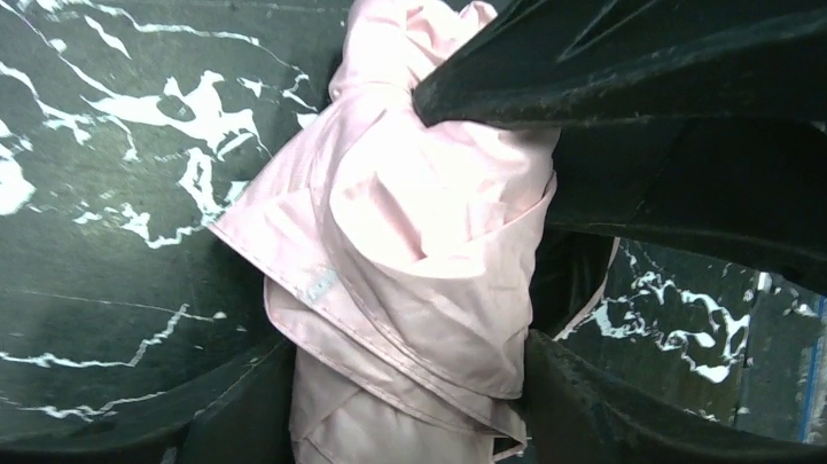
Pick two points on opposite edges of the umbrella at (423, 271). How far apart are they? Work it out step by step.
Real size ≈ 6.8 cm
Edge pixels: (235, 250), (530, 284)
Apparent size = sqrt((530 - 235)^2 + (284 - 250)^2) = 297 px
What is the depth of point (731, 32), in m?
0.074
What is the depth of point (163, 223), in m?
0.134
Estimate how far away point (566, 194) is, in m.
0.134
